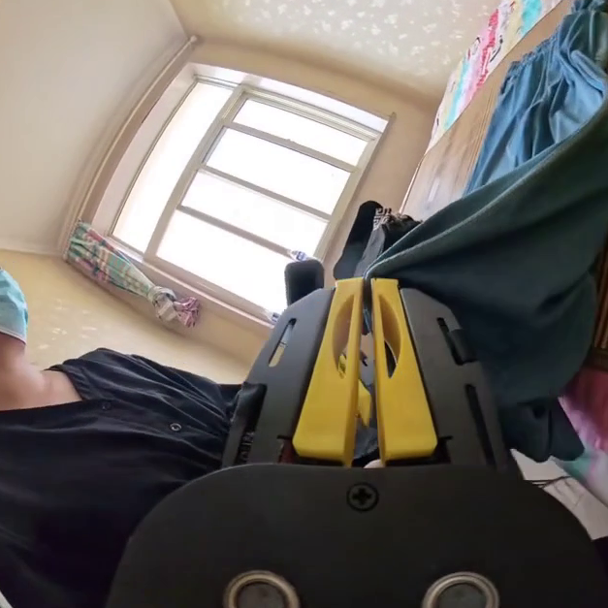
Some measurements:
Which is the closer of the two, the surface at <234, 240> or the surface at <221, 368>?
the surface at <221, 368>
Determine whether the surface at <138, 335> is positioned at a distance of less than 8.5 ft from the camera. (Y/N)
Y
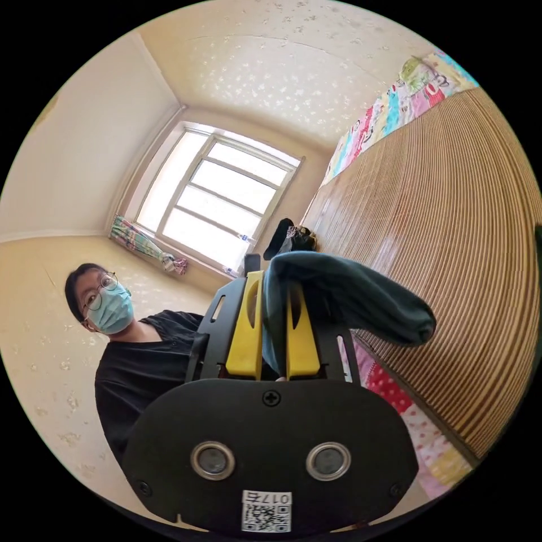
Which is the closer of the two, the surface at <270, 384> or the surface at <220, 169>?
the surface at <270, 384>
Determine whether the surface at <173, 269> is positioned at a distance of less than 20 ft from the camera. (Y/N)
Y
